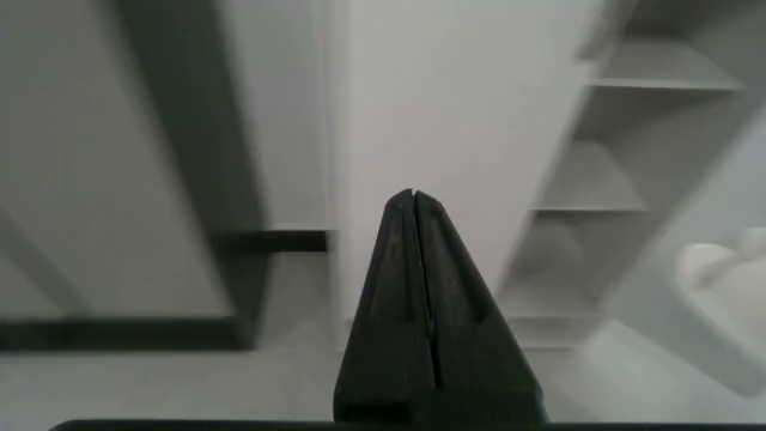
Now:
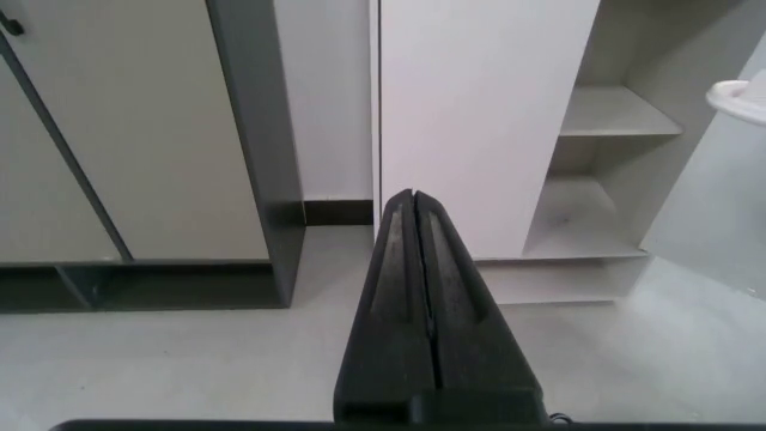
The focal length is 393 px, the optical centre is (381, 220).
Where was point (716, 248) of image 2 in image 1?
[667, 320]
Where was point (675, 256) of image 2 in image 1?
[630, 321]
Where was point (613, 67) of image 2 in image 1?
[589, 121]
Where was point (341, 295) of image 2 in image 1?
[308, 333]
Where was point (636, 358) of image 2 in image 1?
[586, 409]
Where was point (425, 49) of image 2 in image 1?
[384, 146]
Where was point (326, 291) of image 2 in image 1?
[293, 329]
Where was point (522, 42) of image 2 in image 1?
[484, 143]
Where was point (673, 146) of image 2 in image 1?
[636, 219]
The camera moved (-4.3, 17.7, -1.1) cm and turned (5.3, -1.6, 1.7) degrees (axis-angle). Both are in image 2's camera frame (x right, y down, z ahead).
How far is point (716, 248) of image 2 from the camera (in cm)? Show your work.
In image 1: (667, 320)
Lens distortion: small
With the camera's turn undone = (667, 320) rotated by (-5.3, 1.6, -1.7) degrees = (696, 353)
Shift in y = 353 - 248 = 105 px
Pixels from centre = 353 - 220 = 133 px
Depth = (focal length · move down - pixels from centre · move ahead) / shift = (393 · 17.7 - 133 · (-1.1)) / 105 = (6956.1 - (-146.3)) / 105 = 7102.4 / 105 = 67.6 cm
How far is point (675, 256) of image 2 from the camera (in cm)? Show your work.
In image 1: (630, 321)
Lens distortion: small
With the camera's turn undone = (630, 321) rotated by (-5.3, 1.6, -1.7) degrees = (657, 355)
Shift in y = 355 - 256 = 99 px
Pixels from centre = 355 - 220 = 135 px
Depth = (focal length · move down - pixels from centre · move ahead) / shift = (393 · 17.7 - 135 · (-1.1)) / 99 = (6956.1 - (-148.5)) / 99 = 7104.6 / 99 = 71.8 cm
